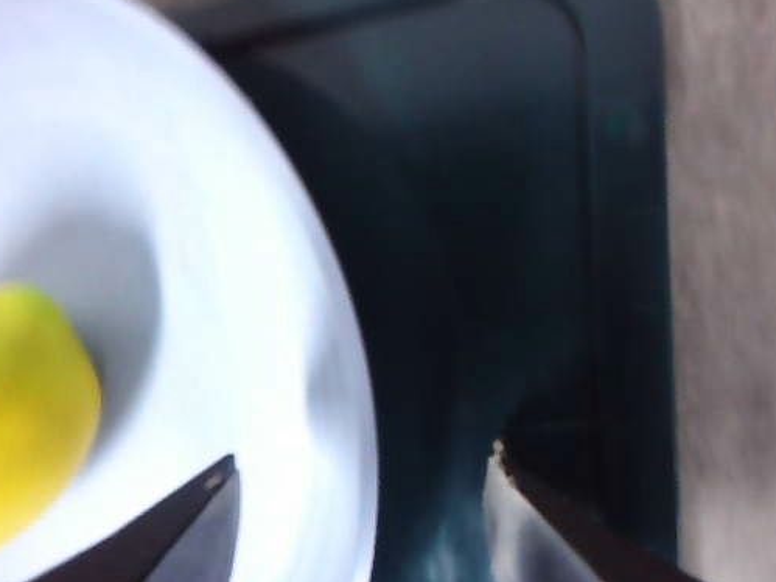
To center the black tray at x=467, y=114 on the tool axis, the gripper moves 2 centimetres to the right and 6 centimetres up.
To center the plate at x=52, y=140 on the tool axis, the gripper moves 7 centimetres to the left and 6 centimetres up.
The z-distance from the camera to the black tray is 13 centimetres.
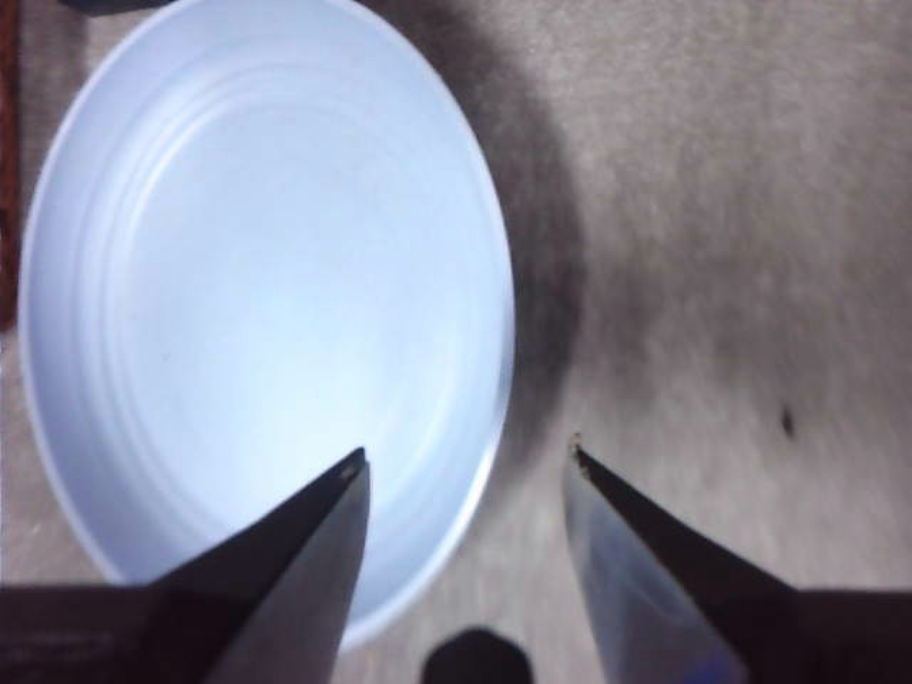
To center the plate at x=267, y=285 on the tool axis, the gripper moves 7 centimetres to the left and 1 centimetre up.
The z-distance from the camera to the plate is 22 centimetres.
